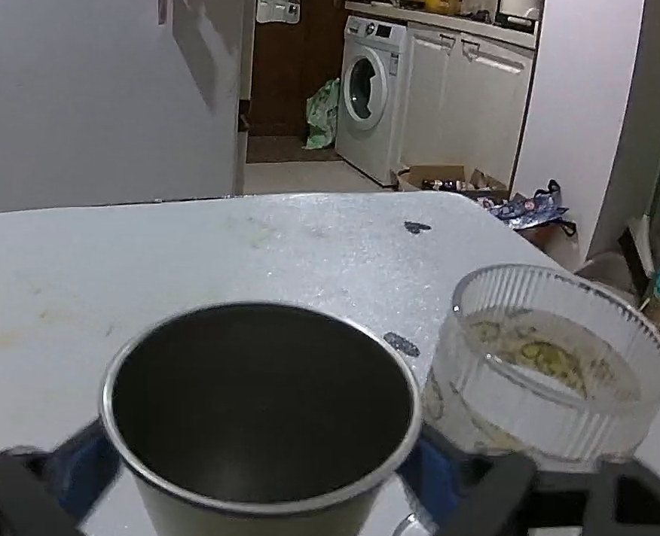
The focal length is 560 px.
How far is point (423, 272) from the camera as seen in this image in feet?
1.441

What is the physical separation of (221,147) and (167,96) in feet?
0.519

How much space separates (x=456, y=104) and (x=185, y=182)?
4.651 feet

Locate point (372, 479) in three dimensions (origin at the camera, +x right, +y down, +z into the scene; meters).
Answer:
(0.009, 0.041, 0.104)

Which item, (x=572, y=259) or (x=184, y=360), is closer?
(x=184, y=360)

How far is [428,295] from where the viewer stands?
40.8 cm

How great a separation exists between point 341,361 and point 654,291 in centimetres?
152.6

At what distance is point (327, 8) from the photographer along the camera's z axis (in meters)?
3.061

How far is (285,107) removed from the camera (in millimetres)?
3252

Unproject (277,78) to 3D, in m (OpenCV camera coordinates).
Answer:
(-0.290, -1.114, 3.161)

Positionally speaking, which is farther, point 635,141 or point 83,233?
point 635,141

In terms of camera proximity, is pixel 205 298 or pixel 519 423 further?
pixel 205 298

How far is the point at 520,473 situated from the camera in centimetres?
8.3

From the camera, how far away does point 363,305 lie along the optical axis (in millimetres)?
386

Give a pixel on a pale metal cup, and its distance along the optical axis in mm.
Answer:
(261, 441), 158 mm

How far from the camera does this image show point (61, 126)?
3.204 ft

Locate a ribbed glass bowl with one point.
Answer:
(557, 362)

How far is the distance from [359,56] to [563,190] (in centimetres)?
155.1

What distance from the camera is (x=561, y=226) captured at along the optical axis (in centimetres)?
167.6
